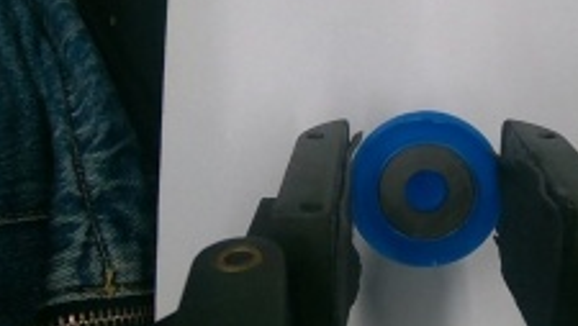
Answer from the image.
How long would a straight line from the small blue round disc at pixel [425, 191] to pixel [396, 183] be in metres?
0.005 m.
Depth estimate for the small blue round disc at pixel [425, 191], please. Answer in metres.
0.087 m.
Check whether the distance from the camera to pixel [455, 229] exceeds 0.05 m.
Yes.
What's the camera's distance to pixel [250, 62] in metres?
0.136 m.
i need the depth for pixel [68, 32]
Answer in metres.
0.226 m.
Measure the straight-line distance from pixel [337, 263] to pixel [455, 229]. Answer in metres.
0.024 m.
